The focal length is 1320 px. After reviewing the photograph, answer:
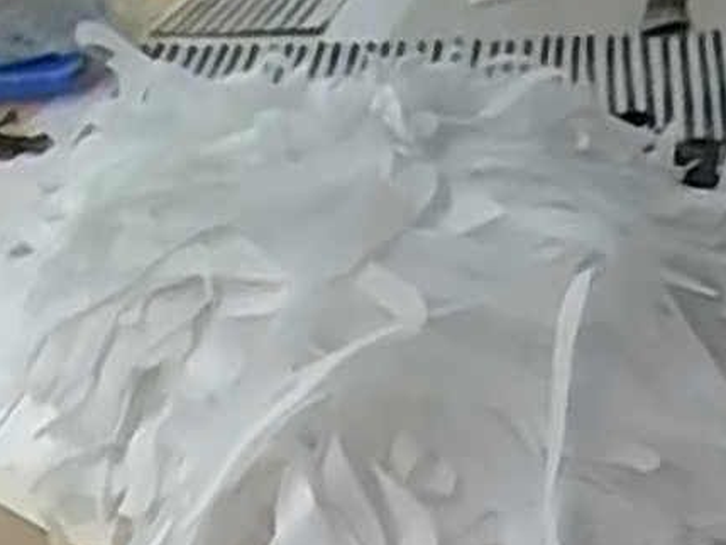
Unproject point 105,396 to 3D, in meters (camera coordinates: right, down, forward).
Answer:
(-0.130, 0.063, 0.659)

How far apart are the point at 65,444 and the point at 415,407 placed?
21.1 cm

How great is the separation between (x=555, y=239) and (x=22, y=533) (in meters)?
0.317

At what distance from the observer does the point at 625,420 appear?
24.14 inches

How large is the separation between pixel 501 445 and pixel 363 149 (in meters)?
0.175

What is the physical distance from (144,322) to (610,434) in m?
0.236

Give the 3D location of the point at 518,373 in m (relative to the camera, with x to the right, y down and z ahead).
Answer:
(0.073, 0.048, 0.621)

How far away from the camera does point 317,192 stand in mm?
687

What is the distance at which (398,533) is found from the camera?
58.3 centimetres

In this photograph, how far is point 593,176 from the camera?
0.734 metres

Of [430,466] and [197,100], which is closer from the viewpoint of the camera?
[430,466]

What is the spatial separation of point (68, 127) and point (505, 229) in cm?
60.7

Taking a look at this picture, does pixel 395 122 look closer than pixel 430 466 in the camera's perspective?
No

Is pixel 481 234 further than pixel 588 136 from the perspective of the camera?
No

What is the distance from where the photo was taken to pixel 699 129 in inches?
39.66

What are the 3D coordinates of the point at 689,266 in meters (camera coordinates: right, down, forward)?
(0.167, -0.003, 0.682)

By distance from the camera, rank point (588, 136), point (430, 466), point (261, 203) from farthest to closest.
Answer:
point (588, 136)
point (261, 203)
point (430, 466)

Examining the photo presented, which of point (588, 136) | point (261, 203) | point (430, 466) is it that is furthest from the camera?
point (588, 136)

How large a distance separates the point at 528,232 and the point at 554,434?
0.105m

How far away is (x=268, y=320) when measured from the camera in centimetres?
64.9

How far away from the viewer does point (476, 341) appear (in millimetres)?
620

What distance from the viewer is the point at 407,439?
602 millimetres

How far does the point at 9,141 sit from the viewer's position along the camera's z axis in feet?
3.773
